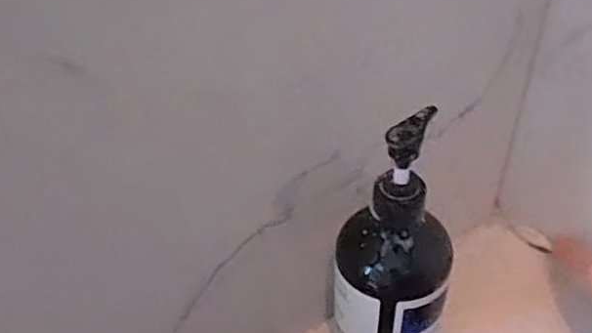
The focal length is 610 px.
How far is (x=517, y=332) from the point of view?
1.569ft

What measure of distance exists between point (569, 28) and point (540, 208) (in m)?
0.158

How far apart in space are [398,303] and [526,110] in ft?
0.698

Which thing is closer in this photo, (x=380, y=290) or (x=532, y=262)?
(x=380, y=290)

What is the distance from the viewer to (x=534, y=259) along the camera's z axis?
0.524 m

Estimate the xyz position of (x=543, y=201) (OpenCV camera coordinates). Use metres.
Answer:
(0.206, 0.030, 0.521)

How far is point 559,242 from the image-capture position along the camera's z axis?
1.703ft

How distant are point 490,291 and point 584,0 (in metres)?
0.232

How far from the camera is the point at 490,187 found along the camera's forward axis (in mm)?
577

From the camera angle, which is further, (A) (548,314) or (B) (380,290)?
(A) (548,314)

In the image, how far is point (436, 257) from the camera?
38.8cm

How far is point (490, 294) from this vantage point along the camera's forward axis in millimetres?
506

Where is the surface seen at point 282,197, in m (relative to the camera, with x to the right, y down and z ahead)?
(-0.008, 0.020, 0.376)

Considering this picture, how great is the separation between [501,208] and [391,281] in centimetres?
23.0

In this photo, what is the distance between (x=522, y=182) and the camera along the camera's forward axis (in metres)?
0.529

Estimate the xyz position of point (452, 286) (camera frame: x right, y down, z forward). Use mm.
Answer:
(130, 100, 510)

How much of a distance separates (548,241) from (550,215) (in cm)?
2.4

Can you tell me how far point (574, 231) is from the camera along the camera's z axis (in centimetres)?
50.9

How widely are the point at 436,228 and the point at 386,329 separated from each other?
0.237 feet

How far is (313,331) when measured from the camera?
0.478 m
